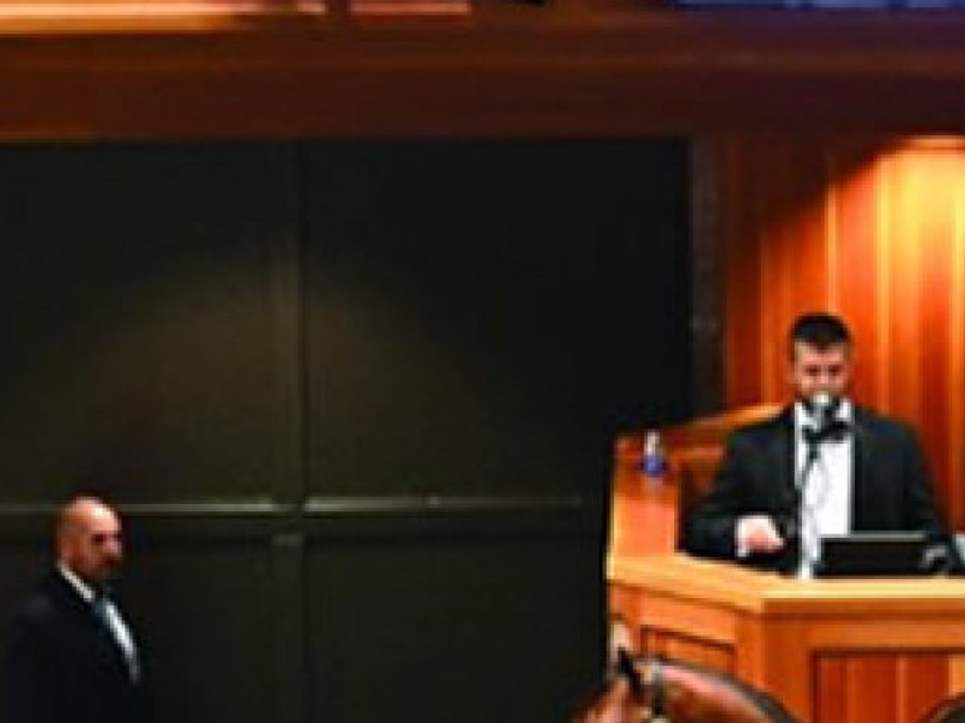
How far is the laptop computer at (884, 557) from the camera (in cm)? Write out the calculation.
Endpoints: (819, 554), (952, 554)
True size ≈ 30.6 cm
Size in the image = 952 − 819 = 133 px
Focal length ≈ 6290 px
Distance from the camera = focal length × true size / size in the image = 6290 × 30.6 / 133 = 1447.2 cm
